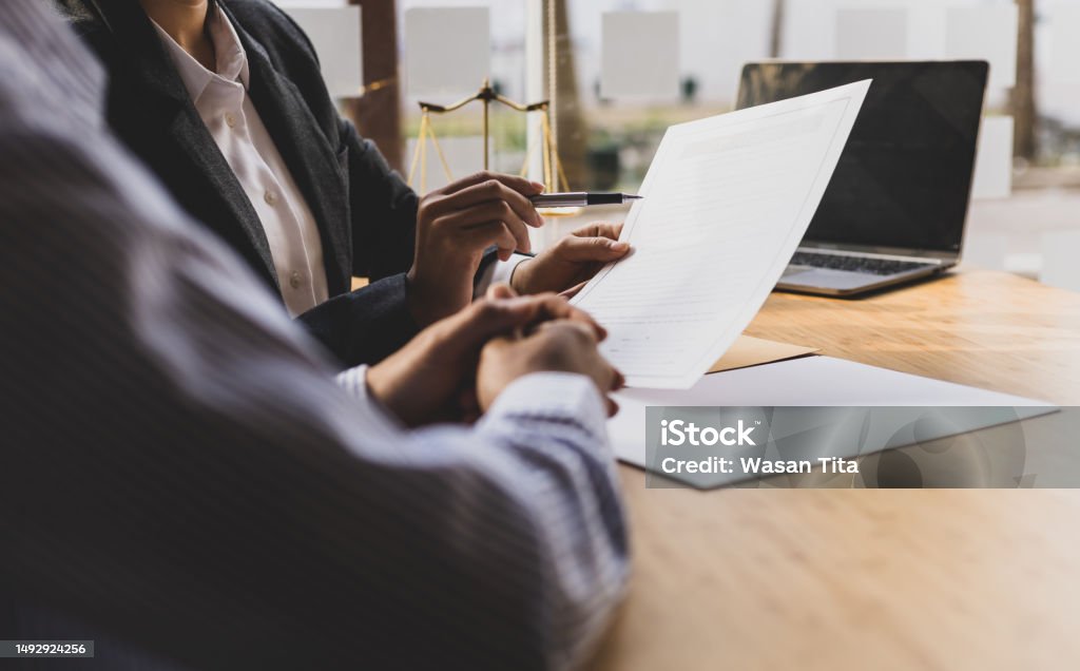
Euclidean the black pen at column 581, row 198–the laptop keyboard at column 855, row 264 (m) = 0.45
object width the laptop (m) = 0.26
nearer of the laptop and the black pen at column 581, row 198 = black pen
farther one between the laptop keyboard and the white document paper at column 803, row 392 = laptop keyboard
